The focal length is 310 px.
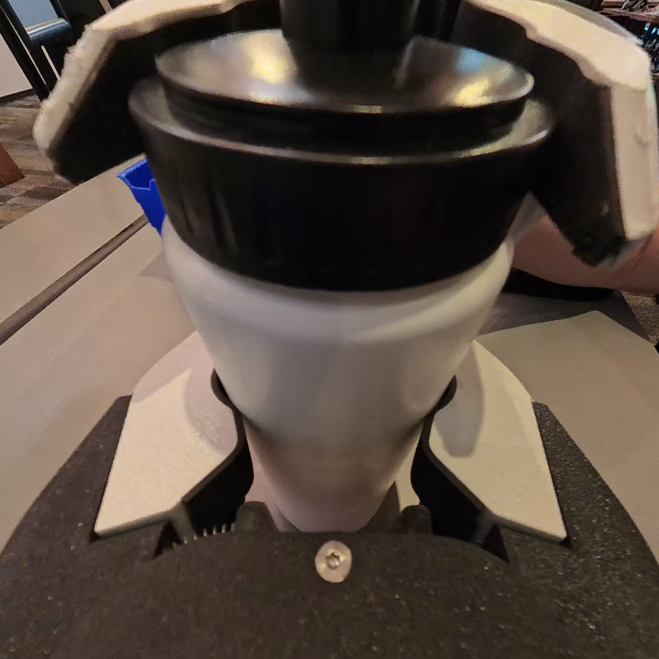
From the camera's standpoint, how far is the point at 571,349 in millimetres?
275

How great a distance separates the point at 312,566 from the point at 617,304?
1.338 feet

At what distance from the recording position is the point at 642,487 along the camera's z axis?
19.4cm

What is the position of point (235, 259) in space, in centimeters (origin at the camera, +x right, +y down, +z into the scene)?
(-1.4, -1.0, 4.7)

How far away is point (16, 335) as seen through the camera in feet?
0.970

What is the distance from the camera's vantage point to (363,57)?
0.045 meters

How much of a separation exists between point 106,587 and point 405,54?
0.093 meters

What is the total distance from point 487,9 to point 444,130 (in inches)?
2.34

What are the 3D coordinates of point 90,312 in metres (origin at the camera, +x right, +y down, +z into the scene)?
(-0.236, -0.015, 0.317)

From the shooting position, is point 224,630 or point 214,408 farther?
point 214,408

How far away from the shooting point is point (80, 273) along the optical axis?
1.188 ft

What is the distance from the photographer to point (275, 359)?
5.6cm

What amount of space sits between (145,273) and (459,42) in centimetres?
36.9

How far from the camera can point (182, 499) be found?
60 millimetres

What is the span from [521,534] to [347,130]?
7.1 centimetres

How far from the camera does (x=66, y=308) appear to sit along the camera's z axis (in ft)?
1.050

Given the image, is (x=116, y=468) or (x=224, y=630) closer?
(x=224, y=630)

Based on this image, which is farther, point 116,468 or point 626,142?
point 116,468

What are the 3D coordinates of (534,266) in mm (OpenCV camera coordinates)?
(200, -60, 301)

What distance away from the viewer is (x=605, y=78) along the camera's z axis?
4.3 centimetres

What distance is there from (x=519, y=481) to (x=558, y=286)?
330 mm
